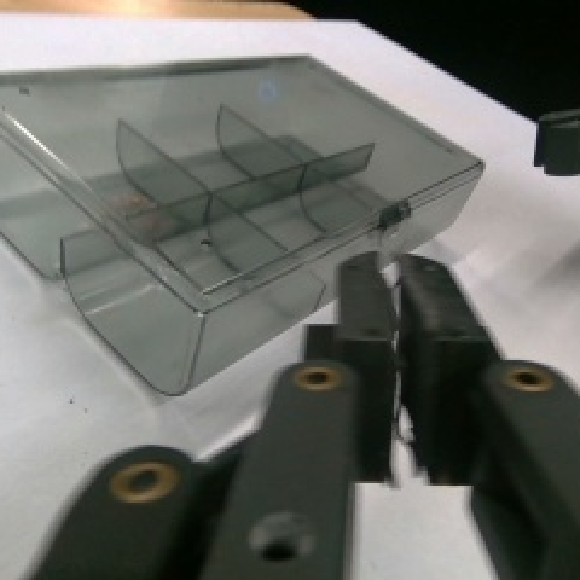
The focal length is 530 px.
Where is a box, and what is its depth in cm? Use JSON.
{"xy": [184, 184], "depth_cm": 22.1}
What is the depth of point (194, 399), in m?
0.166
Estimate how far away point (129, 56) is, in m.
0.339
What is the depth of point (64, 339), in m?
0.167
